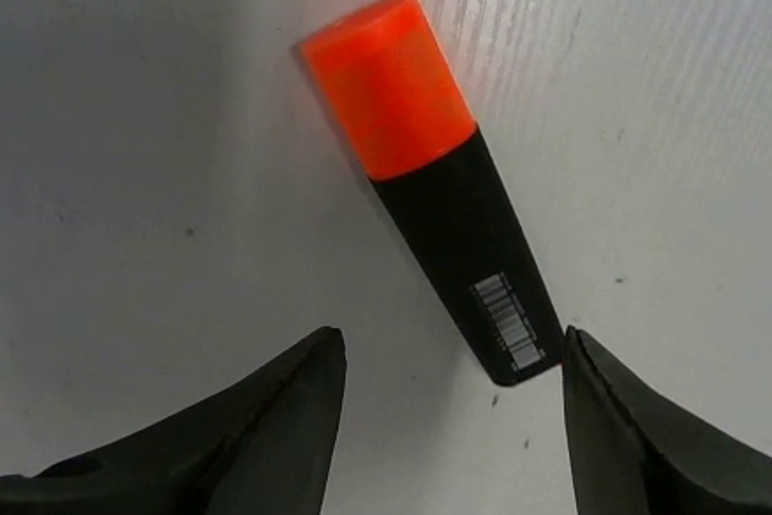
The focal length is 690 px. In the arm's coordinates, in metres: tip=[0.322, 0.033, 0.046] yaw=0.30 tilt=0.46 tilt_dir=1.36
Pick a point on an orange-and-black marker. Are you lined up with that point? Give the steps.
Orange-and-black marker: pixel (379, 67)
Going straight down, the gripper lands at: (430, 282)
Offset right in the image ≈ -0.010 m
Offset up in the image ≈ 0.054 m
Image right, in the arm's axes = (cos(yaw), sin(yaw)) = (cos(0.30), sin(0.30)) = (0.955, 0.296)
Image up, in the arm's axes = (-sin(yaw), cos(yaw)) = (-0.296, 0.955)
Move = offset right * image right + offset up * image up = -0.010 * (0.955, 0.296) + 0.054 * (-0.296, 0.955) = (-0.026, 0.049) m
Goal = tip + move = (0.322, 0.033) + (-0.026, 0.049) = (0.296, 0.082) m
Distance to move = sqrt((-0.026)^2 + 0.049^2) = 0.055 m
Lined up (within 0.02 m)? 0.055 >= 0.02, so no
